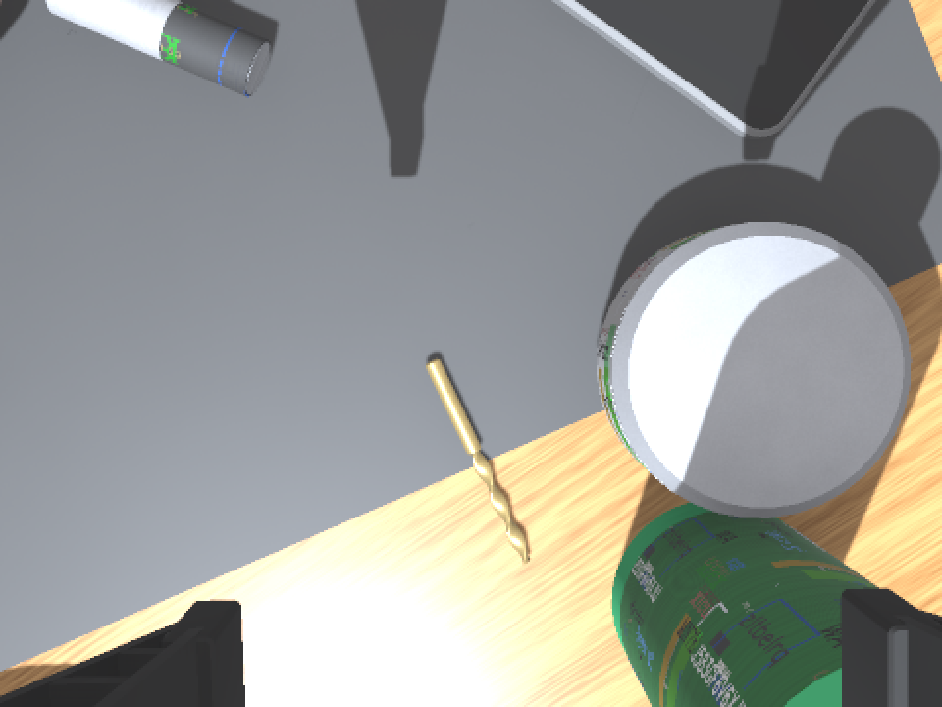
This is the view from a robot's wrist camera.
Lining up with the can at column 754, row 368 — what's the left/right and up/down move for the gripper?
Correction is 70 mm right and 35 mm up.
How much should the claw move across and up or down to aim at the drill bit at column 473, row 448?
Move the gripper 8 mm left and 7 mm up.
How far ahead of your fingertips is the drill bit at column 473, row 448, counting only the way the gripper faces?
Approx. 152 mm.
